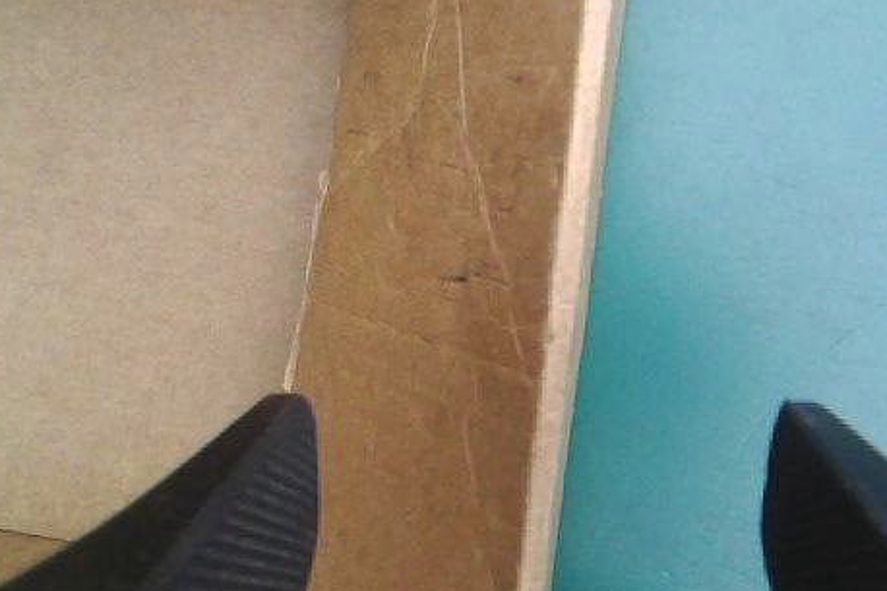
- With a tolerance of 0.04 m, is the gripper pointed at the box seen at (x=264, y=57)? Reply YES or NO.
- NO
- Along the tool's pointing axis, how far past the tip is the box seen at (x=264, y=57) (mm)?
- approx. 154 mm
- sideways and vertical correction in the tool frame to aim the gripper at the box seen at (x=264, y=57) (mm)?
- left: 74 mm, up: 21 mm
